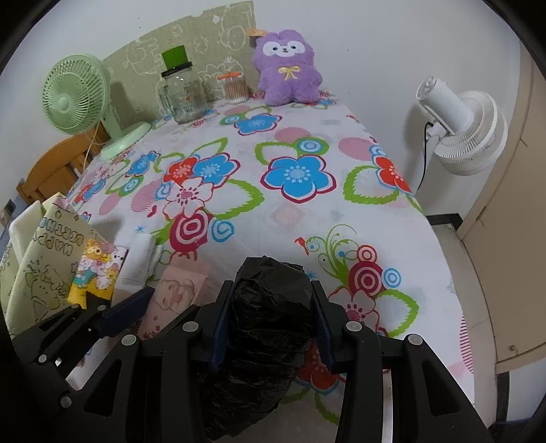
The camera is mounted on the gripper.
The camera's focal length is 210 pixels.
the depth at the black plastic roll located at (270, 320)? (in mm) The black plastic roll located at (270, 320) is at a depth of 89 mm.
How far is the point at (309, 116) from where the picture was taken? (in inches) The range from the camera to the point at (309, 116) is 12.9 in.
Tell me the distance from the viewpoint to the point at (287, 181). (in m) Measured from the camera, the point at (287, 181) is 0.220 m away.
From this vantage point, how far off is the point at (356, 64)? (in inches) The distance between the lens and the point at (356, 64) is 15.5 in.
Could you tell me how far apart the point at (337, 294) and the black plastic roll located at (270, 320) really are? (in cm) The black plastic roll located at (270, 320) lies at a distance from the point at (337, 294) of about 7.0 cm.
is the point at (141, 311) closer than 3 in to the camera Nope.
